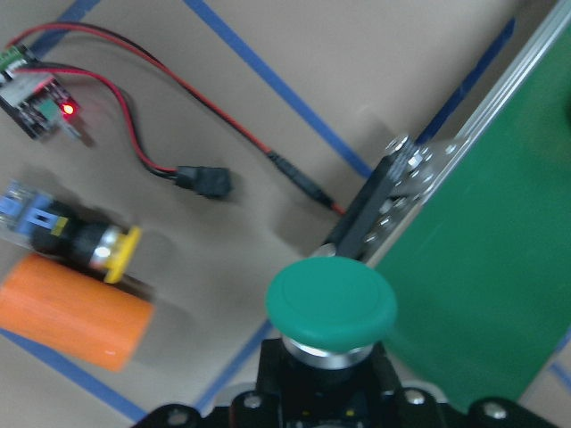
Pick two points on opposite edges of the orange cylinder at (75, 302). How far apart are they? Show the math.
Physical size ≈ 4.5 cm
Edge pixels: (56, 349), (87, 277)
Apparent size = √((87 − 56)² + (349 − 277)²) = 78 px
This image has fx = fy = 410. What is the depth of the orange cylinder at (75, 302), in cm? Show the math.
Depth = focal length × physical size ÷ apparent size = 410 × 4.5 ÷ 78 = 23.7 cm
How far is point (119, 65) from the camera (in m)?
0.274
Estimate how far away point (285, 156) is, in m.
0.308
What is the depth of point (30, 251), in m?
0.268
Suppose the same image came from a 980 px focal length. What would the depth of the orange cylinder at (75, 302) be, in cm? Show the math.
Depth = focal length × physical size ÷ apparent size = 980 × 4.5 ÷ 78 = 56.5 cm
